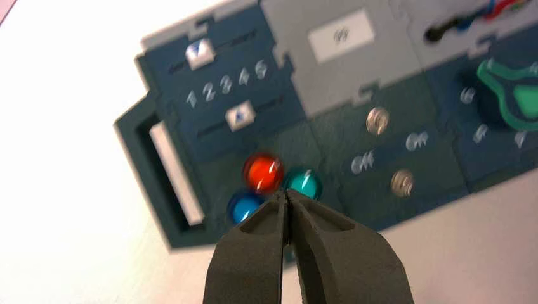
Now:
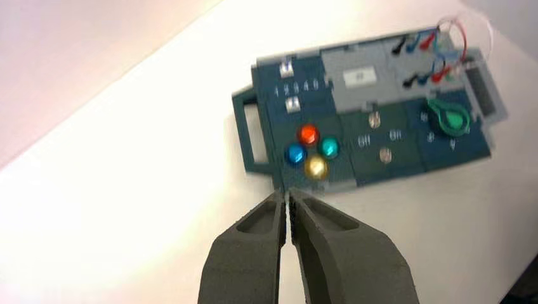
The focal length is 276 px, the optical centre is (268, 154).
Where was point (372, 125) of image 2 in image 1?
[374, 131]
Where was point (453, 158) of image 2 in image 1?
[521, 165]
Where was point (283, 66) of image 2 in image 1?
[193, 43]
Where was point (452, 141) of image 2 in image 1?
[520, 134]
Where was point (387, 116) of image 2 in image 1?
[400, 109]
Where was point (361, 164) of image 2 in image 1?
[360, 205]
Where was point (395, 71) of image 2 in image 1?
[409, 13]
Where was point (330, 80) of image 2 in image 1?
[286, 55]
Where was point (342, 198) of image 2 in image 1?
hidden
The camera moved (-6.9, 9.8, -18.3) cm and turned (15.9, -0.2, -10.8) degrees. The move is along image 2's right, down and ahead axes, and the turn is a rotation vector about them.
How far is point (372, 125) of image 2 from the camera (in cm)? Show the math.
Match in image 1: (374, 131)
Lens distortion: small
Corrected for the turn = (374, 131) rotated by (-15.9, 0.2, 10.8) degrees = (373, 229)
Shift in y = 229 - 125 = 104 px
Pixels from centre = 229 - 154 = 75 px
Depth = (focal length × move down - pixels from centre × move ahead) / shift = (276 × 9.8 - 75 × (-18.3)) / 104 = (2704.8 - (-1372.5)) / 104 = 4077.3 / 104 = 39.2 cm
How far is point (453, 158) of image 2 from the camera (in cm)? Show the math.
Match in image 1: (521, 165)
Lens distortion: small
Corrected for the turn = (521, 165) rotated by (-15.9, 0.2, 10.8) degrees = (528, 297)
Shift in y = 297 - 158 = 139 px
Pixels from centre = 297 - 154 = 143 px
Depth = (focal length × move down - pixels from centre × move ahead) / shift = (276 × 9.8 - 143 × (-18.3)) / 139 = (2704.8 - (-2616.9)) / 139 = 5321.7 / 139 = 38.3 cm
